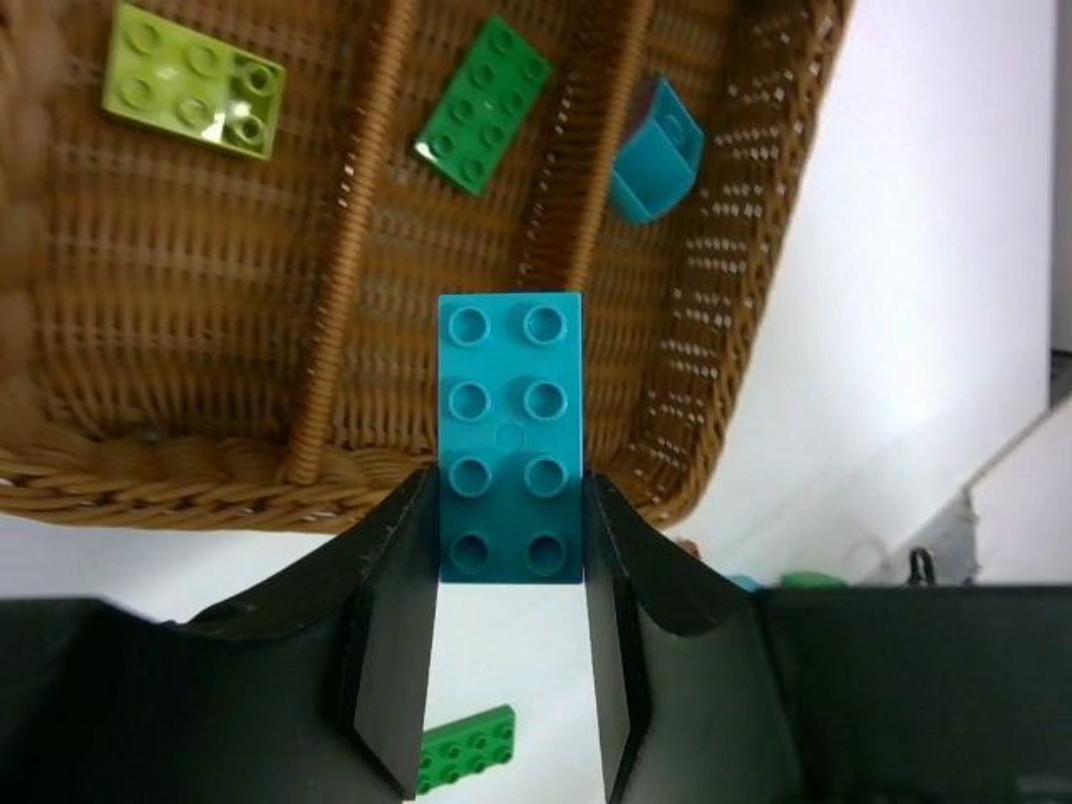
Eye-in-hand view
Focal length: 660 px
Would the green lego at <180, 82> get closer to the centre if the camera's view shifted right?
no
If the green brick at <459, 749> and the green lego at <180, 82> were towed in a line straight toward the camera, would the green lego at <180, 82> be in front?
yes
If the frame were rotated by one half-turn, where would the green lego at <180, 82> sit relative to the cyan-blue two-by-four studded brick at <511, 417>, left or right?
right
